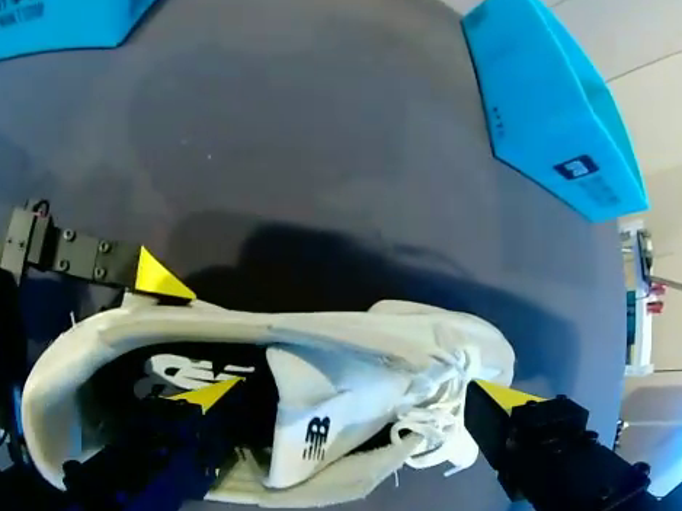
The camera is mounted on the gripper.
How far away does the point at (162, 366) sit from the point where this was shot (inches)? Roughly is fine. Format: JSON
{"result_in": 5}
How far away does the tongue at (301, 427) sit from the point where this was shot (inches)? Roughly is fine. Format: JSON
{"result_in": 3}
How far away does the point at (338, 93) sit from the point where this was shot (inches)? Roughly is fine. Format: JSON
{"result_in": 9}
